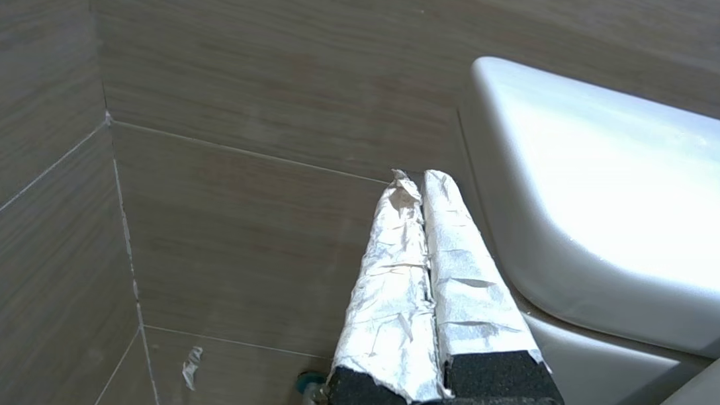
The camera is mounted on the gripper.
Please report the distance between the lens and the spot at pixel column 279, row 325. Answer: 64 cm
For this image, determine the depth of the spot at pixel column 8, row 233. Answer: 35 cm
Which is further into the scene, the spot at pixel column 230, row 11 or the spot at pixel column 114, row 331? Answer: The spot at pixel column 114, row 331
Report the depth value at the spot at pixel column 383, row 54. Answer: 40 cm
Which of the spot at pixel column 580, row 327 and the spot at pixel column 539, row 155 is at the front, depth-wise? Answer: The spot at pixel column 580, row 327
